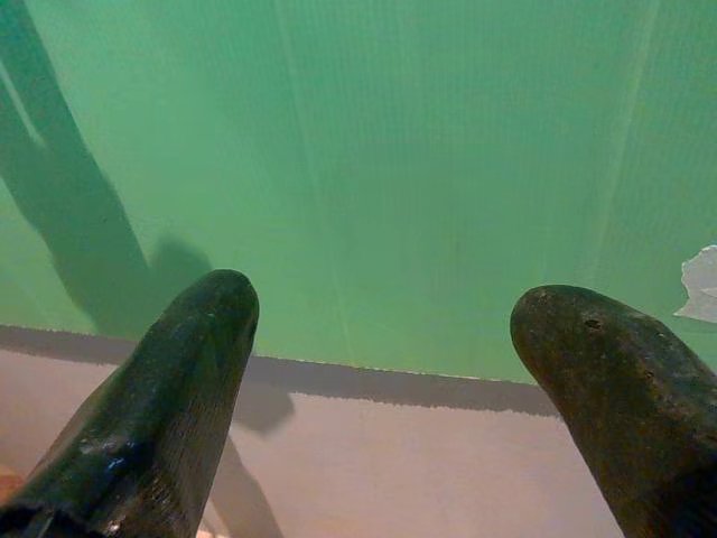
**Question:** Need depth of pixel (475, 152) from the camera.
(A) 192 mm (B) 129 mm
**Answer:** (A)

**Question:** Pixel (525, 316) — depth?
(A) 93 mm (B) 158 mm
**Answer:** (A)

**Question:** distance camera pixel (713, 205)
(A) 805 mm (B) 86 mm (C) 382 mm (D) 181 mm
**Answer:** (D)

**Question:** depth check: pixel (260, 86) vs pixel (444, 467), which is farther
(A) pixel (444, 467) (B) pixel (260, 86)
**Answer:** (A)

